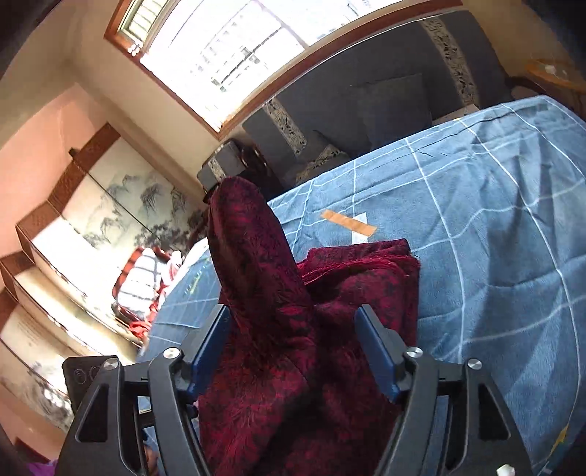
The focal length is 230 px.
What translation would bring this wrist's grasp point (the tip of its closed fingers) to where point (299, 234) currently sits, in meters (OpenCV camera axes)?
(0.013, -0.063, 0.279)

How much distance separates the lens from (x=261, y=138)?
4.278 ft

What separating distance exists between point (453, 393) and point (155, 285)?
5.986ft

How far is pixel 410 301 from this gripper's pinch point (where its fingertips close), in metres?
0.110

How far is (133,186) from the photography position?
1661 mm

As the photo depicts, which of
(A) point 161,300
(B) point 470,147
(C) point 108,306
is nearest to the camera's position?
(B) point 470,147

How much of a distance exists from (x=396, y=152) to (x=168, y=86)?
72.13 inches

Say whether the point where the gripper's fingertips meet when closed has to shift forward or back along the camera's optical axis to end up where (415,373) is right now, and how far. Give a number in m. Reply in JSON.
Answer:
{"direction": "back", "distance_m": 0.069}

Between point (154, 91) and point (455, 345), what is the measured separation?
2.209m

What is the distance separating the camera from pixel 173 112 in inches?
56.70

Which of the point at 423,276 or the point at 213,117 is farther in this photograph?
the point at 213,117

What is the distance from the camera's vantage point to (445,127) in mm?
301

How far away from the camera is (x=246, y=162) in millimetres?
1489

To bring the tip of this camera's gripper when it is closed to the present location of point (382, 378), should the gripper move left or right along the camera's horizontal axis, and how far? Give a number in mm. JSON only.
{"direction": "right", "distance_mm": 34}

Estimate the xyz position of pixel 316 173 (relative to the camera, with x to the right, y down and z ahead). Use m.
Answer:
(0.129, -0.401, 1.154)

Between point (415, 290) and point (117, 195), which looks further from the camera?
point (117, 195)

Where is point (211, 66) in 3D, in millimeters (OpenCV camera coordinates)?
(-620, -1406, 1233)

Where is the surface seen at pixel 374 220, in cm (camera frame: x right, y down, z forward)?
(11.5, -3.9, 30.0)

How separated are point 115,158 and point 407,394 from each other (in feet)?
7.887

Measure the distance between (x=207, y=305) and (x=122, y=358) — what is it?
1916 millimetres

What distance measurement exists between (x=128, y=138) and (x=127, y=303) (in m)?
1.534

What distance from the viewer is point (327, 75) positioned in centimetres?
86.2

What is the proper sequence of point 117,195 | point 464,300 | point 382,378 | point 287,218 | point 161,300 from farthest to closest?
1. point 117,195
2. point 161,300
3. point 287,218
4. point 464,300
5. point 382,378

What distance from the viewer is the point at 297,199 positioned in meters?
0.501

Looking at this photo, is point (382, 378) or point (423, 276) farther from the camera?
point (423, 276)

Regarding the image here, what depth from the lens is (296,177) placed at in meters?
1.271

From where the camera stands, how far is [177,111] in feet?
4.693
